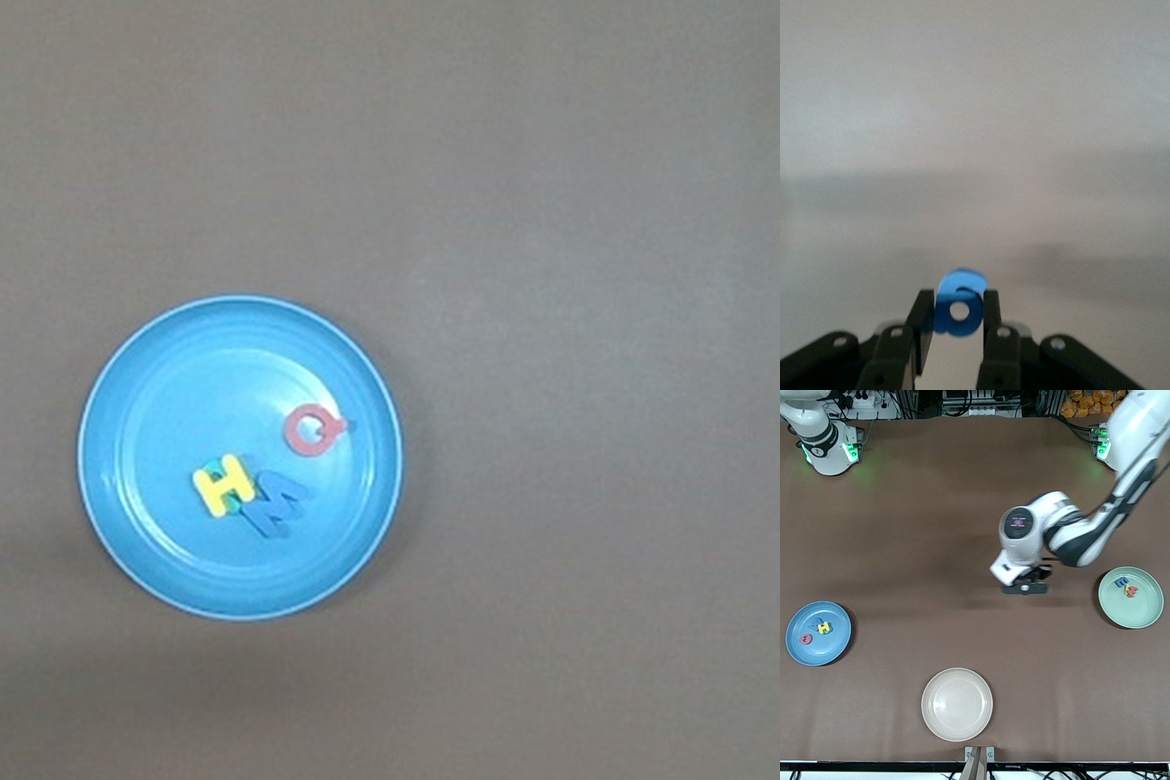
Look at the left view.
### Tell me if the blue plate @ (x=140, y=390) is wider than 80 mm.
Yep

